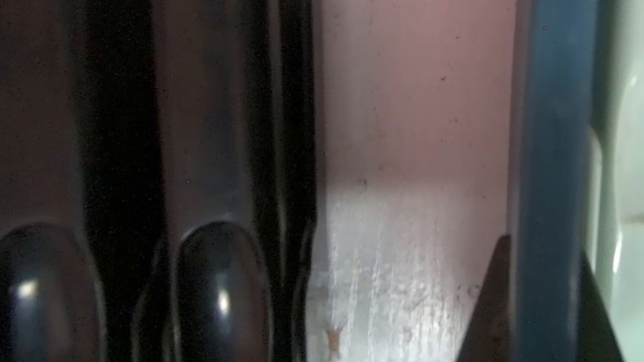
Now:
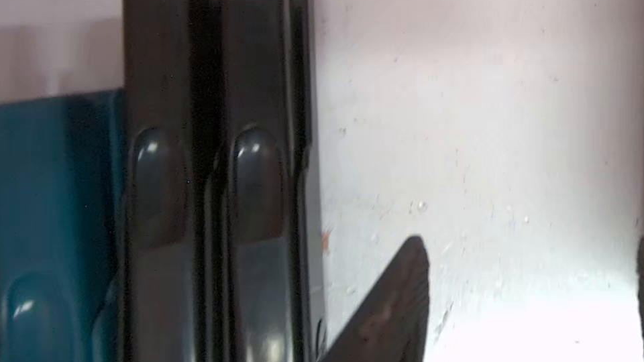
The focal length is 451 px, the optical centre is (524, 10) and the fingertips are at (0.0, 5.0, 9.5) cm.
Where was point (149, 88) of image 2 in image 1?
[15, 153]
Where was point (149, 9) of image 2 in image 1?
[8, 8]
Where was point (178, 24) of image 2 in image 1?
[67, 34]
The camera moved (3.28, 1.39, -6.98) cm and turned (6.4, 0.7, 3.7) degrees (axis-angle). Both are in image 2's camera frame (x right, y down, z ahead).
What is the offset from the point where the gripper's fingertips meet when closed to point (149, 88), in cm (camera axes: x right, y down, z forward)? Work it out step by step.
Match in image 1: (15, 153)
Lens distortion: small
Without the rotation = (15, 153) rotated by (-6.4, -0.7, -3.7) degrees = (-10, 249)
Disparity in y = 249 - 88 = 161 px
Pixels from centre = 249 - 10 = 239 px
Depth = (focal length × move down - pixels from centre × move ahead) / disparity = (451 × 1.39 - 239 × (-6.98)) / 161 = (626.89 - (-1668.22)) / 161 = 2295.11 / 161 = 14.3 cm
Right of the camera ≈ -11.9 cm
Down from the camera ≈ 2.3 cm
Offset = (right, down, depth) - fingertips = (-11.9, 2.3, 14.3) - (0.0, 5.0, 9.5) = (-11.9, -2.7, 4.8) cm
Between the fingers? no
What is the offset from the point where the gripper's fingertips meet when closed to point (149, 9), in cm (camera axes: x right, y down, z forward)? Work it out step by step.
Match in image 1: (8, 8)
Lens distortion: small
Without the rotation = (8, 8) rotated by (-6.4, -0.7, -3.7) degrees = (-8, 93)
Disparity in x = -8 - 149 = -157 px
Pixels from centre = -8 - 524 = -532 px
Depth = (focal length × move right - pixels from centre × move ahead) / disparity = (451 × 3.28 - (-532) × (-6.98)) / (-157) = (1479.28 - 3713.36) / (-157) = -2234.08 / (-157) = 14.2 cm
Right of the camera = (x - centre x) × depth / focal length = (149 - 524) × 14.2 / 451 = -11.8 cm
Down from the camera = (y - centre y) × depth / focal length = (9 - 10) × 14.2 / 451 = 0.0 cm
Offset = (right, down, depth) - fingertips = (-11.8, 0.0, 14.2) - (0.0, 5.0, 9.5) = (-11.8, -5.0, 4.7) cm
Between the fingers? no
